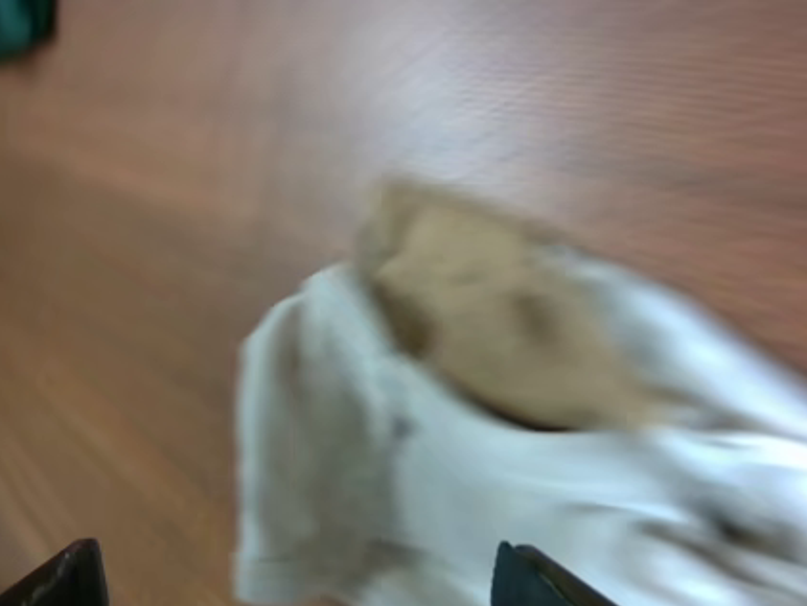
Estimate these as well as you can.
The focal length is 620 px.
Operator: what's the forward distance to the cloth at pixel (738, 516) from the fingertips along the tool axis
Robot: 2.3 in
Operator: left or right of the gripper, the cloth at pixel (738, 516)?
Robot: right
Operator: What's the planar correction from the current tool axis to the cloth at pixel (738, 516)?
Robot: right 4.4 in and down 1.5 in
